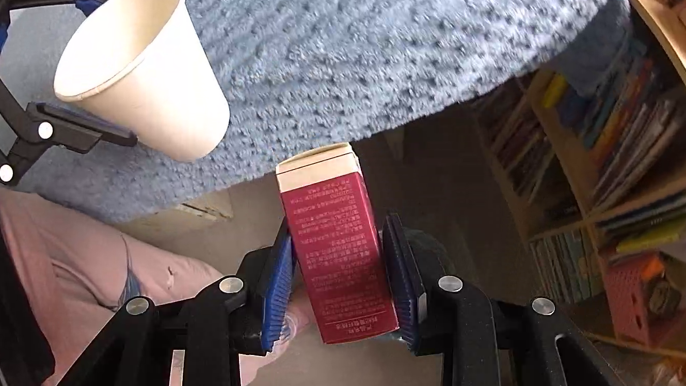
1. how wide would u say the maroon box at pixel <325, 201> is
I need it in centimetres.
Roughly 2.9 cm
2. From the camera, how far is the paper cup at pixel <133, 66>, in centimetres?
Roughly 9.3 cm
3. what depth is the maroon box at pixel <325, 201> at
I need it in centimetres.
Roughly 10.7 cm
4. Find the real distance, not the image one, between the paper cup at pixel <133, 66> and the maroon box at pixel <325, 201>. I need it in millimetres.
Roughly 84 mm
